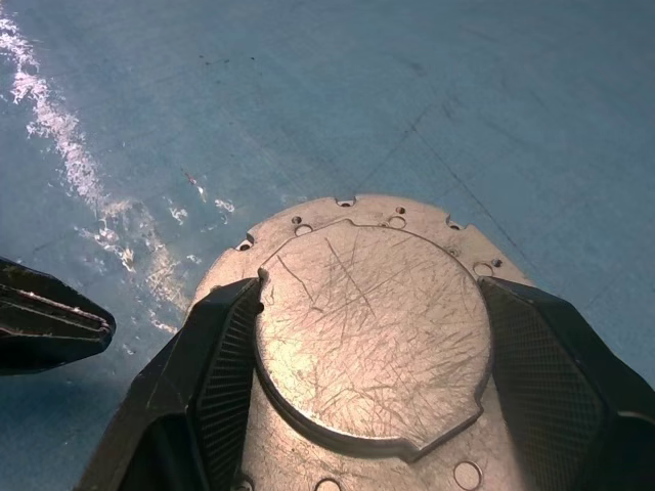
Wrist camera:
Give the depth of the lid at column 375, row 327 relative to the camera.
approximately 0.092 meters
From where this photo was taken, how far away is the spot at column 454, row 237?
approximately 0.116 meters
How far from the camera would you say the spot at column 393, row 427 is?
approximately 0.080 meters
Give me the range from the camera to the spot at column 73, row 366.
approximately 0.129 meters
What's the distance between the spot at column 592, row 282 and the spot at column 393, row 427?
approximately 0.124 meters
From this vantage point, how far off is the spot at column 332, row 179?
approximately 0.181 meters
